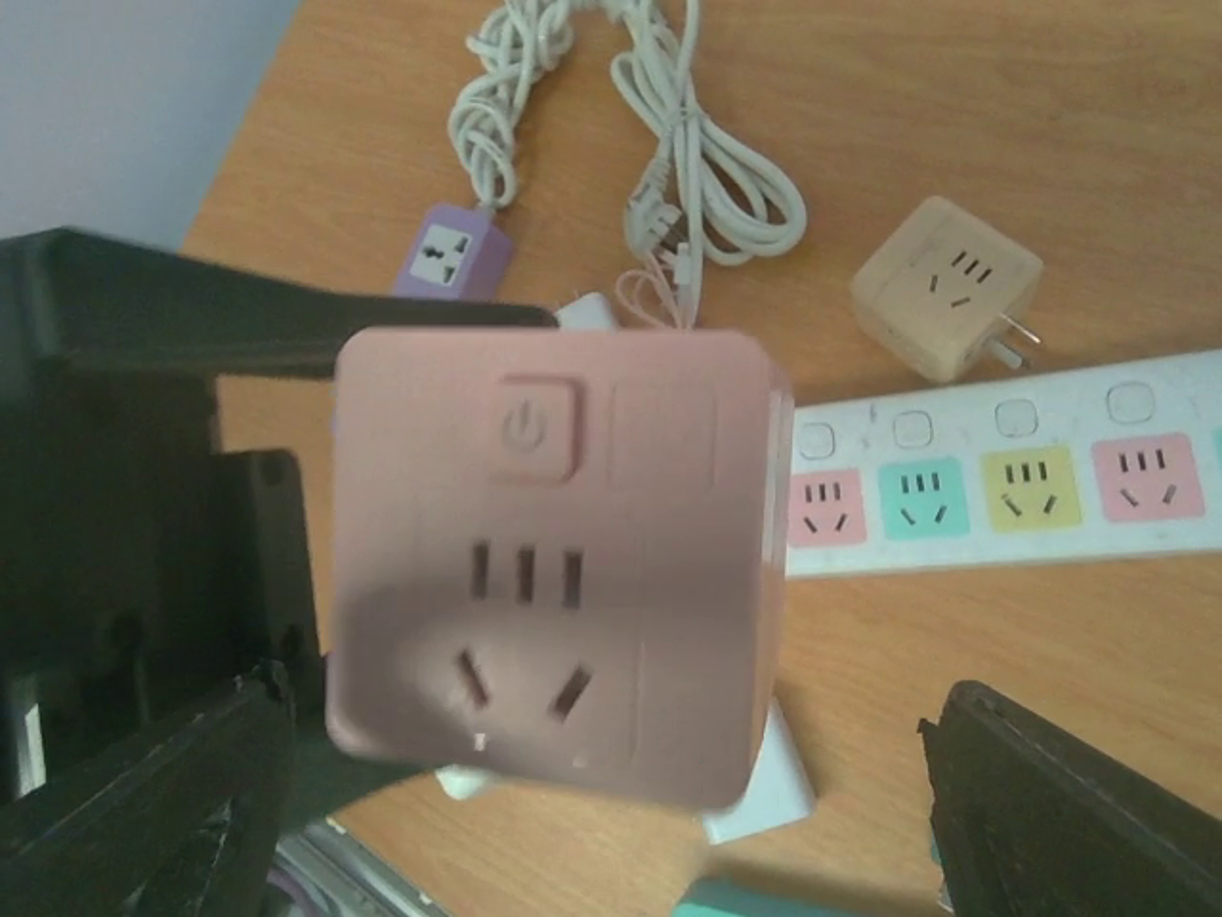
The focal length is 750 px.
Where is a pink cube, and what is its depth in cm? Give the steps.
Position in the image: (556, 554)
Opposite edges: (567, 331), (567, 786)
Size in pixels = 786 - 331 = 455 px
True size ~ 5.5 cm
Distance from the camera = focal length * true size / size in pixels = 750 * 5.5 / 455 = 9.1 cm
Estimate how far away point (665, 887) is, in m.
0.358
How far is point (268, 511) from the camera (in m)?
0.164
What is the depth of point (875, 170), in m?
0.393
